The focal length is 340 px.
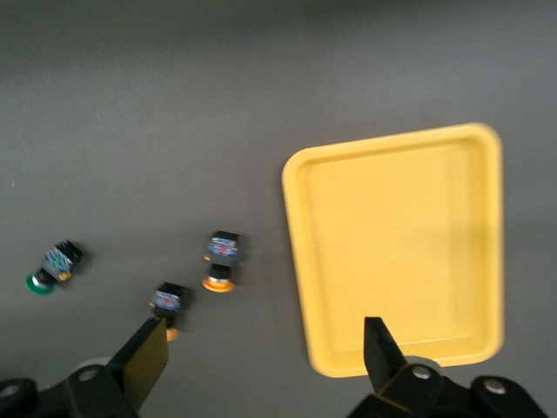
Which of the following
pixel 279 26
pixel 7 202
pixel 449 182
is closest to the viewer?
pixel 279 26

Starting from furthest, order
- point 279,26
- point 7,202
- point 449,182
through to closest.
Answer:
point 7,202
point 449,182
point 279,26

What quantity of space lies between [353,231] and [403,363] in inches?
13.98

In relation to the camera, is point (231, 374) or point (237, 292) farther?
point (231, 374)

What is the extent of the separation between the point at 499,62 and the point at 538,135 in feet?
0.351

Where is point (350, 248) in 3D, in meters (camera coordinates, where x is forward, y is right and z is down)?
(0.470, 0.097, 0.053)

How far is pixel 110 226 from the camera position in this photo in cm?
48.5

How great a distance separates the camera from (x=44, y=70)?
437 mm

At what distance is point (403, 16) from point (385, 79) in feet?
0.240

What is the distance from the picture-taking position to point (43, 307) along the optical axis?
52.2 centimetres

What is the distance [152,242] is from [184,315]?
0.405 feet

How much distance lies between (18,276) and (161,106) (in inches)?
13.72

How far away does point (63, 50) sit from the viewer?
0.430 meters

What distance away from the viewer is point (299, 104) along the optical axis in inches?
16.96

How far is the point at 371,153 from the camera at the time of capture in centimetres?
42.9

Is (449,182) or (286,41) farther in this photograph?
(449,182)

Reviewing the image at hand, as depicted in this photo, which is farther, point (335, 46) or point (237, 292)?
point (237, 292)

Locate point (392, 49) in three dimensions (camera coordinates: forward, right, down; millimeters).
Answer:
(411, 136, -198)

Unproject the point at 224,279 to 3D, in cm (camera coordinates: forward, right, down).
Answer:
(46.7, -7.8, 9.5)

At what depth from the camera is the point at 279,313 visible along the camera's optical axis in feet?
1.653

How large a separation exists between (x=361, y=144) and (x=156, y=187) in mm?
282

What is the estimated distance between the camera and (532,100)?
1.366 feet

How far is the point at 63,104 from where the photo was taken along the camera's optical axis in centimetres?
44.7
